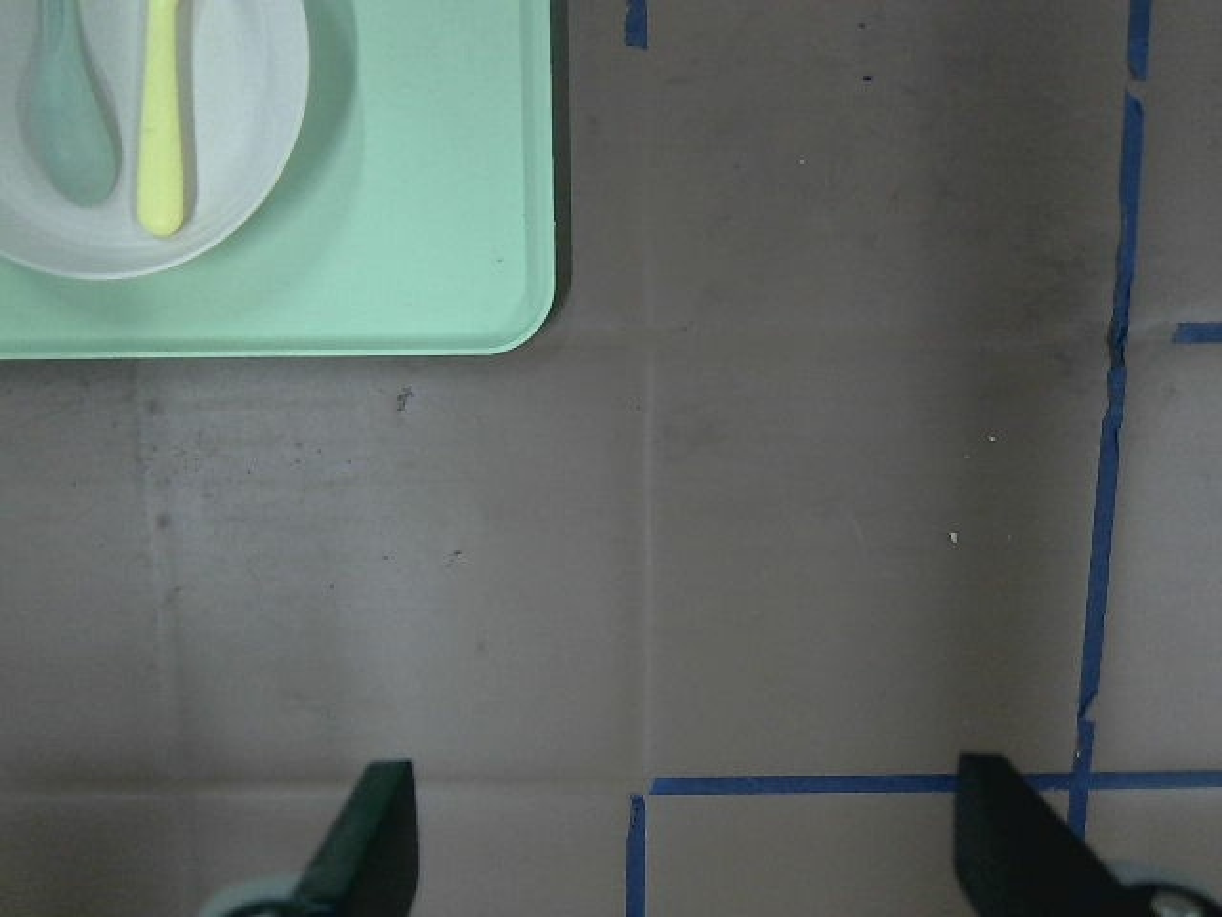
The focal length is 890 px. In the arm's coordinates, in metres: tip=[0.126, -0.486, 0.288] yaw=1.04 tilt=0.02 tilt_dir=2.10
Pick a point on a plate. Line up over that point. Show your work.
Plate: at (243, 52)
Spot straight below the gripper: (639, 524)
Error right in the image ≈ -0.179 m
Error up in the image ≈ 0.226 m
Image right, in the arm's axes = (cos(yaw), sin(yaw)) = (cos(1.04), sin(1.04)) = (0.506, 0.862)
Image up, in the arm's axes = (-sin(yaw), cos(yaw)) = (-0.862, 0.506)
Move = error right × image right + error up × image up = -0.179 × (0.506, 0.862) + 0.226 × (-0.862, 0.506) = (-0.285, -0.040) m
Target = tip + move = (0.126, -0.486) + (-0.285, -0.040) = (-0.159, -0.526) m
Distance to move = √((-0.285)² + (-0.040)²) = 0.288 m
Lined up already (within 0.02 m)? 0.288 ≥ 0.02, so no
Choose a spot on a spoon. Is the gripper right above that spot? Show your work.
Spoon: at (73, 142)
Spot straight below the gripper: (639, 524)
Error right in the image ≈ -0.261 m
Error up in the image ≈ 0.189 m
Image right, in the arm's axes = (cos(yaw), sin(yaw)) = (cos(1.04), sin(1.04)) = (0.506, 0.862)
Image up, in the arm's axes = (-sin(yaw), cos(yaw)) = (-0.862, 0.506)
Move = error right × image right + error up × image up = -0.261 × (0.506, 0.862) + 0.189 × (-0.862, 0.506) = (-0.295, -0.129) m
Target = tip + move = (0.126, -0.486) + (-0.295, -0.129) = (-0.169, -0.615) m
Distance to move = √((-0.295)² + (-0.129)²) = 0.322 m
Lined up (within 0.02 m)? 0.322 ≥ 0.02, so no
